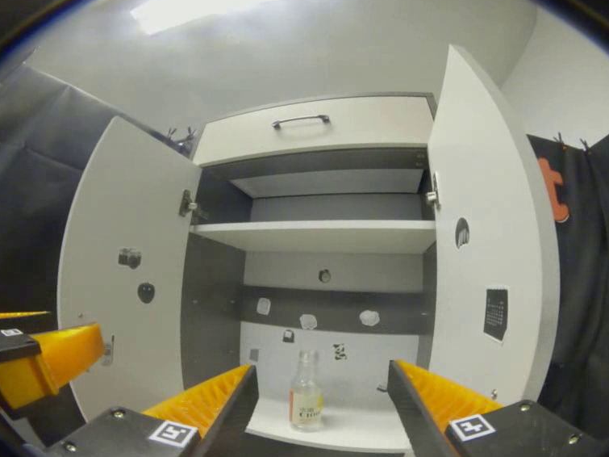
depth to the point at (409, 157) - 0.451m
depth to the point at (259, 253) - 0.763m
depth to the point at (314, 62) - 1.261m
depth to the point at (273, 126) - 0.514m
depth to the point at (378, 254) - 0.664m
depth to the point at (419, 281) - 0.615m
sensor-to-point at (274, 257) distance - 0.747m
